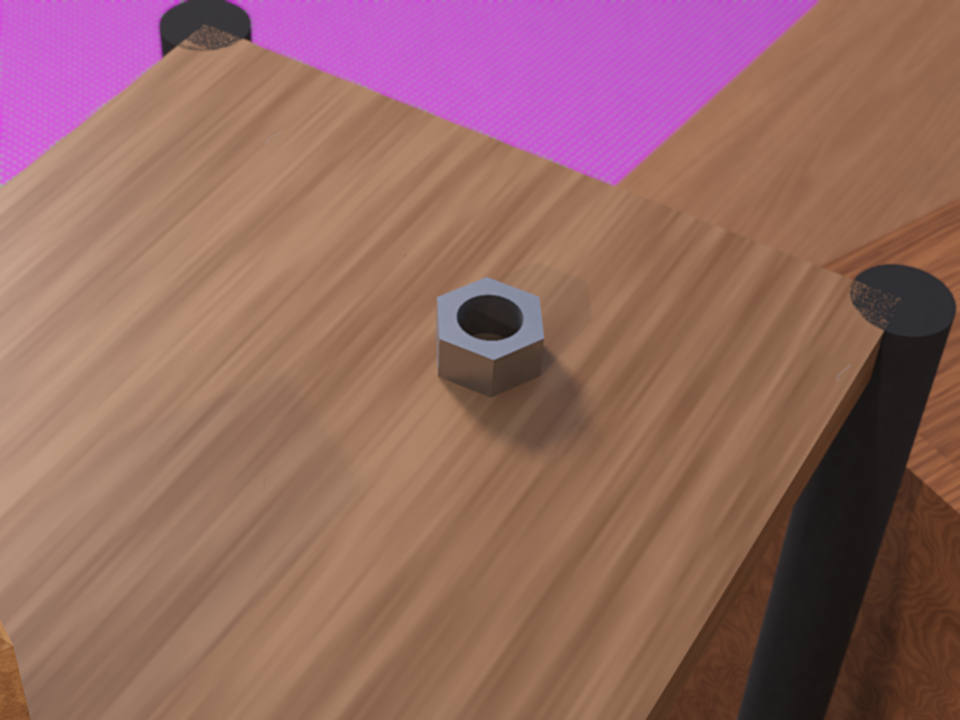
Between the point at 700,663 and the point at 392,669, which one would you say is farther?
the point at 700,663

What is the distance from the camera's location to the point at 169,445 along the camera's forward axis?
31.9cm

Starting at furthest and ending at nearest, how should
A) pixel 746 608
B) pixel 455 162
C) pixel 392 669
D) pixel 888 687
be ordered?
pixel 746 608 → pixel 888 687 → pixel 455 162 → pixel 392 669

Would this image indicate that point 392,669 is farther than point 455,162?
No

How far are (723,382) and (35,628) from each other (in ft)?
0.44

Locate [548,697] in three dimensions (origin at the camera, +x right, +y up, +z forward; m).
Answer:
(0.011, -0.054, 0.284)

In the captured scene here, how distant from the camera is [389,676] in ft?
0.94

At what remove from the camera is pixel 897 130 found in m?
0.94

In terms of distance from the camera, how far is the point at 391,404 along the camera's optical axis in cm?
32.8

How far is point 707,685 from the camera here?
0.54 m

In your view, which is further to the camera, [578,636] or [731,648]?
[731,648]

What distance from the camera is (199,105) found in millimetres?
389

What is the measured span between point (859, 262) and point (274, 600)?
0.23m

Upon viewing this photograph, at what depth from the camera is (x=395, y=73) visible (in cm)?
244.3

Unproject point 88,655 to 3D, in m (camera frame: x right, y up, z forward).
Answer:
(-0.063, -0.047, 0.286)

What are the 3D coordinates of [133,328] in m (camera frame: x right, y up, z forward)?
(-0.066, 0.006, 0.339)

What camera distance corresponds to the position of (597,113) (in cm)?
240.1

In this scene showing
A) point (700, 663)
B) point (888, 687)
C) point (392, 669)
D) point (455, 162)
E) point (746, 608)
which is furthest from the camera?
point (700, 663)

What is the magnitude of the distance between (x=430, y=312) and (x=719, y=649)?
21.6cm

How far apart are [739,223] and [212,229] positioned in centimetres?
54.8

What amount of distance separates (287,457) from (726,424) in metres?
0.08

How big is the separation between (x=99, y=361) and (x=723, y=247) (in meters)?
0.13

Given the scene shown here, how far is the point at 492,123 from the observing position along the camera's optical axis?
2375 mm
